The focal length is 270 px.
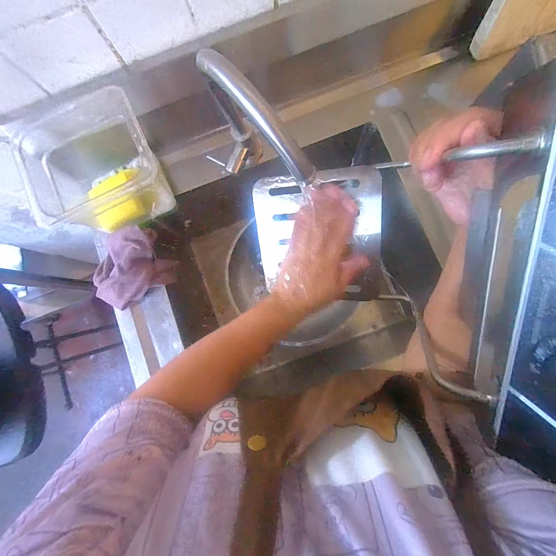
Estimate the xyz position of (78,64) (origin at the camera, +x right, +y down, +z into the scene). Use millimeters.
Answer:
(-263, -281, 350)

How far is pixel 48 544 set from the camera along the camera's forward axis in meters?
0.146

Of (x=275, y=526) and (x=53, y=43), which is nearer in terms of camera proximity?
(x=275, y=526)

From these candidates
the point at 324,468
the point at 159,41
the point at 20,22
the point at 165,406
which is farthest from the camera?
the point at 159,41

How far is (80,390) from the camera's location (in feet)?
4.194

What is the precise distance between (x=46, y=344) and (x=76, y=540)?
146.8 centimetres

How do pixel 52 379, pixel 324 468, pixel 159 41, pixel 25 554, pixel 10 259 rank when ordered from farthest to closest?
pixel 52 379 > pixel 10 259 > pixel 159 41 > pixel 324 468 > pixel 25 554

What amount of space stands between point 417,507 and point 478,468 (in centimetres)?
6.1

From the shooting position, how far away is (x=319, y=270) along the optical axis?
34.6 centimetres

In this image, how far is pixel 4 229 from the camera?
627 millimetres

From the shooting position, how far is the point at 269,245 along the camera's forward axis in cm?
39.7

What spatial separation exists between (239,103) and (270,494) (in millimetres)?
281

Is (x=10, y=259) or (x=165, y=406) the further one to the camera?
(x=10, y=259)

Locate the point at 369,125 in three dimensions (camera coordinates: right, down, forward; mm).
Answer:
(170, -283, 494)

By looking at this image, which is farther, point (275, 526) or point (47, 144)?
point (47, 144)

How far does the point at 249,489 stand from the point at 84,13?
508 millimetres

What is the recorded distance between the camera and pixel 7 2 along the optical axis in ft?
0.920

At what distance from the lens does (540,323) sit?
0.157 metres

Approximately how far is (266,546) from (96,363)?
150.9 cm

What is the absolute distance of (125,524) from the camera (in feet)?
0.539

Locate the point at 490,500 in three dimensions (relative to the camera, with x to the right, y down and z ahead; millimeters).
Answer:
(135, 141, 168)

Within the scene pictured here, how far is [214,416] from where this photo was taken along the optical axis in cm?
26.4
